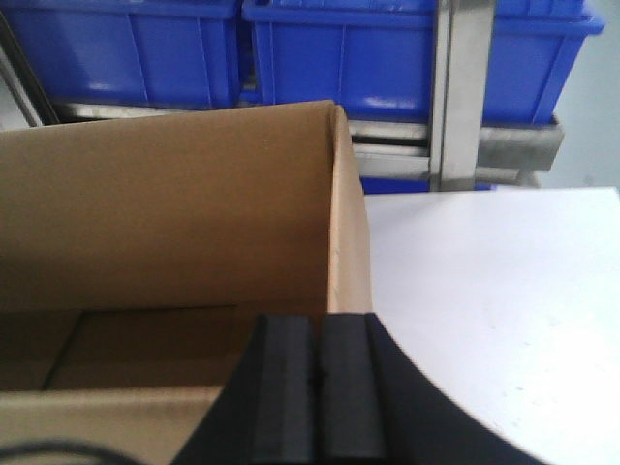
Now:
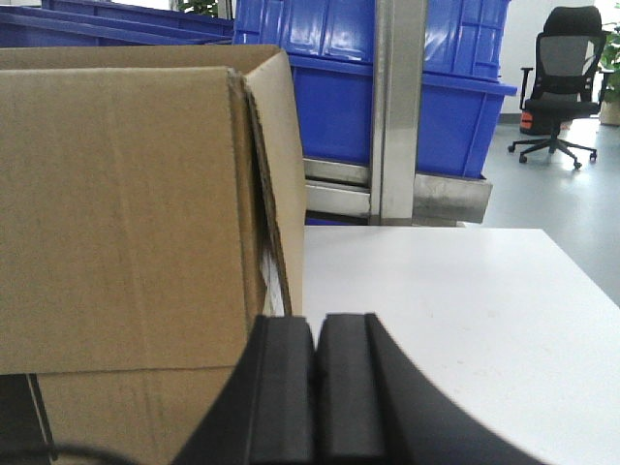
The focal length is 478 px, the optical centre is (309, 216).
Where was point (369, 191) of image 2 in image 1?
[429, 153]
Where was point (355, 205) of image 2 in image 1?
[413, 170]
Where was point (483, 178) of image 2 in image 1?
[555, 122]
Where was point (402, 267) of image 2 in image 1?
[464, 256]
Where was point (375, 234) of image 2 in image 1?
[434, 206]
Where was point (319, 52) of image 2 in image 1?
[368, 2]
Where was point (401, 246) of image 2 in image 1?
[463, 224]
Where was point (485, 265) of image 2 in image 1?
[551, 250]
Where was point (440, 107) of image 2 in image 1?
[510, 52]
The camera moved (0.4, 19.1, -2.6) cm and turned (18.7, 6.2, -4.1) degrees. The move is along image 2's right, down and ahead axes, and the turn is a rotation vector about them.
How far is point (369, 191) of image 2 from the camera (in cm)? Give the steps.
Match in image 1: (429, 153)
Lens distortion: small
With the camera's turn undone = (429, 153) rotated by (-18.7, -6.2, 4.1) degrees = (375, 317)
Shift in y = 317 − 191 = 126 px
Pixels from centre = 317 − 216 = 101 px
Depth = (focal length × move down − pixels from centre × move ahead) ÷ shift = (478 × 19.1 − 101 × (-2.6)) ÷ 126 = (9129.8 − (-262.6)) ÷ 126 = 9392.4 ÷ 126 = 74.5 cm
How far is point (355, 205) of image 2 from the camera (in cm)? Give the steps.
Match in image 1: (413, 170)
Lens distortion: small
With the camera's turn undone = (413, 170) rotated by (-18.7, -6.2, 4.1) degrees = (359, 333)
Shift in y = 333 − 205 = 128 px
Pixels from centre = 333 − 216 = 117 px
Depth = (focal length × move down − pixels from centre × move ahead) ÷ shift = (478 × 19.1 − 117 × (-2.6)) ÷ 128 = (9129.8 − (-304.2)) ÷ 128 = 9434 ÷ 128 = 73.7 cm
